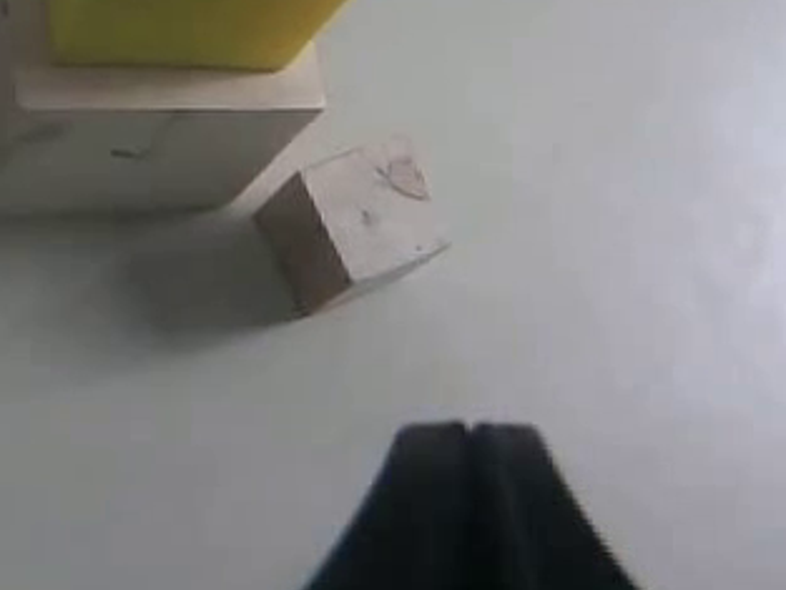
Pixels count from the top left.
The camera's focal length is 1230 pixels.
**Question:** How wide must the gripper open to fit around the small wood cube located at (352,219)? In centimetres, please.
**Answer:** 5.3 centimetres

**Question:** In this picture, how far from the camera is the small wood cube located at (352,219)? In centimetres, please.
**Answer:** 37.5 centimetres

